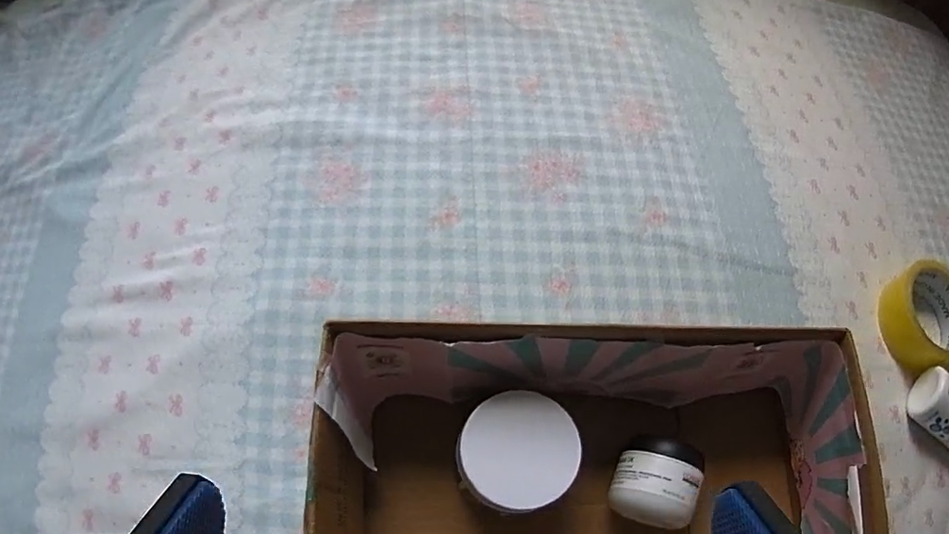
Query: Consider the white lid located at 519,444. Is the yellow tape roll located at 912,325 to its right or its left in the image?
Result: right
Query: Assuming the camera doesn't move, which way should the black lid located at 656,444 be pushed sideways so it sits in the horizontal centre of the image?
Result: left
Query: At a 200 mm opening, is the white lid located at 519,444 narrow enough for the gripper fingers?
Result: yes
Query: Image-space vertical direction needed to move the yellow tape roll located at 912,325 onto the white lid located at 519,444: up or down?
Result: down
